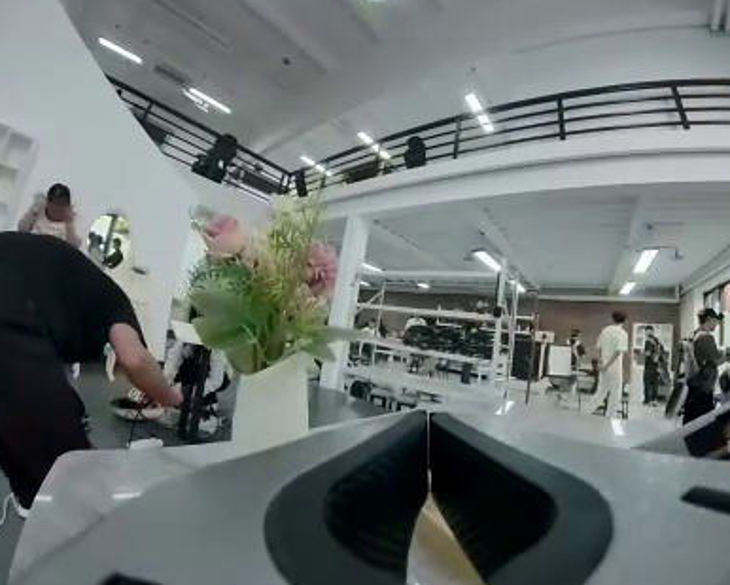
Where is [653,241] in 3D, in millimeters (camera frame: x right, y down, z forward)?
(4045, -688, 2751)

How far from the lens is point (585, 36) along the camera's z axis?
2.180 m

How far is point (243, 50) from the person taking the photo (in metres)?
4.770

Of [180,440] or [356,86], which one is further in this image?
[356,86]

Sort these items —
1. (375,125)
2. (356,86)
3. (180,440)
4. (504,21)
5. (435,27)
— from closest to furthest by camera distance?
(180,440) < (504,21) < (435,27) < (356,86) < (375,125)

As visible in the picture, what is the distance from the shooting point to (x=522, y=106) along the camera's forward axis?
2.502m

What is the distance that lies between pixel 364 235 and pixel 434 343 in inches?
67.54

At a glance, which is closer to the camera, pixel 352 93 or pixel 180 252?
pixel 180 252

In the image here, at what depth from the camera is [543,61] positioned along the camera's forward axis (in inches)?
112.08

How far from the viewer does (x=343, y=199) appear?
154.07 inches

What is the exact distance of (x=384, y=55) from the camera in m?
4.300

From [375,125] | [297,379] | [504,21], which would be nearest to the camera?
[297,379]

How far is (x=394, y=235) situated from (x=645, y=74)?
438.8 cm

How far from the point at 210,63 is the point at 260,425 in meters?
7.884

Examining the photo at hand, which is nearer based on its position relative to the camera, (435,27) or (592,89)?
(592,89)

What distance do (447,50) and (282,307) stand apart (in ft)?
16.907

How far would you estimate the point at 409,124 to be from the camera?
18.526 ft

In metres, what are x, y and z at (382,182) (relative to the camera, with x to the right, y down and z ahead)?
(0.194, -1.353, 3.368)

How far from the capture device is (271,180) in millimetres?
5503

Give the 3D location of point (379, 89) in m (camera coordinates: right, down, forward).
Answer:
(0.130, -3.609, 4.431)

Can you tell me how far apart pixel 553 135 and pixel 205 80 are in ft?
24.714

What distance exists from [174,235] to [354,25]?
15.454 feet

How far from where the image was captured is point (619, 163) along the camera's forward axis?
5.426 ft
